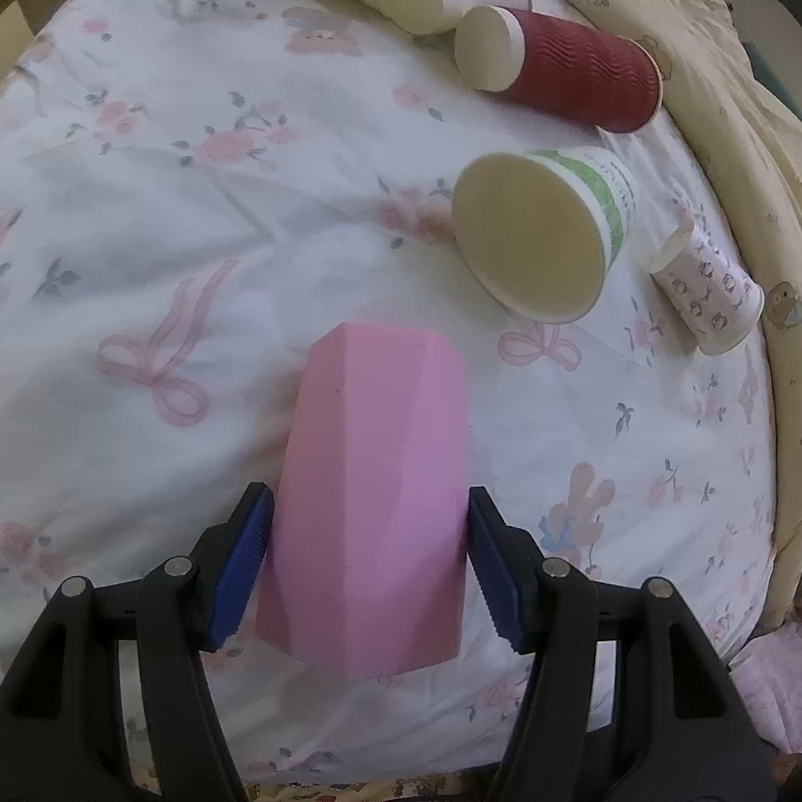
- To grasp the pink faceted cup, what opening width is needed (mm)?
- 55 millimeters
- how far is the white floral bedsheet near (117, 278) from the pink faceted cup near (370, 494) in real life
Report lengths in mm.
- 122 millimeters
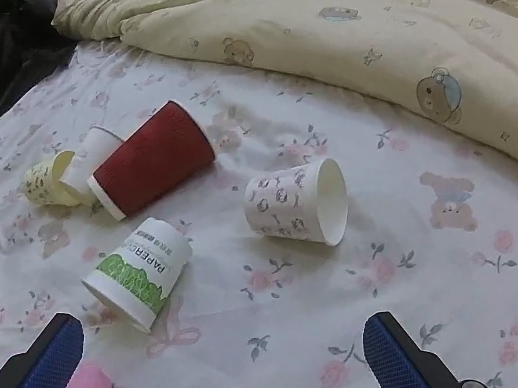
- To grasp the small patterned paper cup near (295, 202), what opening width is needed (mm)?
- 60 millimeters
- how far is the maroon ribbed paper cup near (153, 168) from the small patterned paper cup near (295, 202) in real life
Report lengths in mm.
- 161 millimeters
